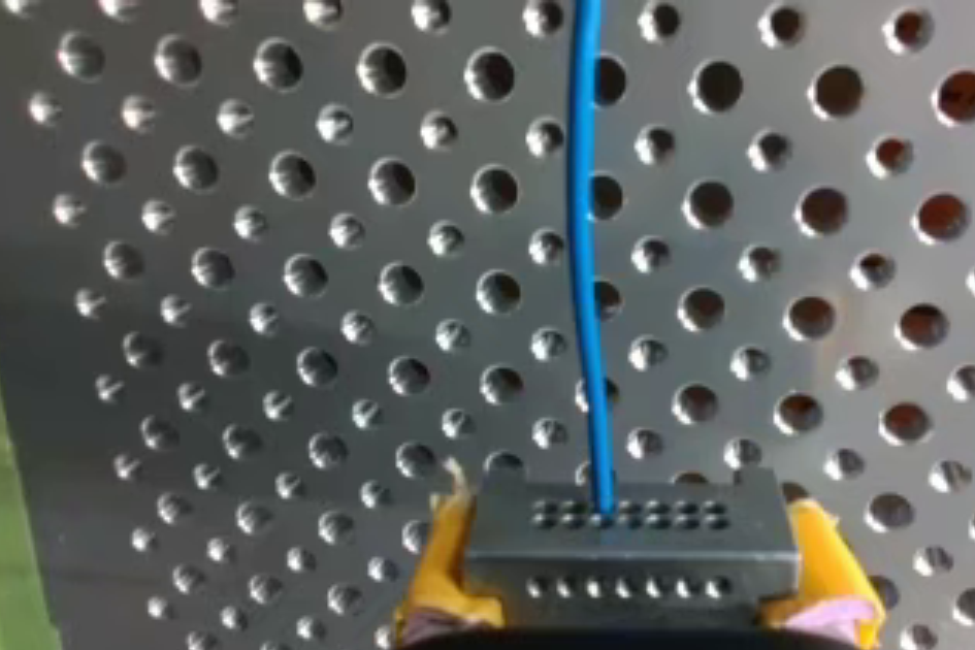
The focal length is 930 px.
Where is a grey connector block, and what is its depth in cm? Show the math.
Pixel: (673, 564)
Edges: (468, 553), (796, 545)
Apparent size = sqrt((796 - 468)^2 + (553 - 545)^2) = 328 px
Actual size: about 4.0 cm
Distance from the camera = focal length * actual size / apparent size = 930 * 4.0 / 328 = 11.3 cm
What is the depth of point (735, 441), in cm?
18.8
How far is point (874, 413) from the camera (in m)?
0.180
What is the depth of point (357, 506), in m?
0.210
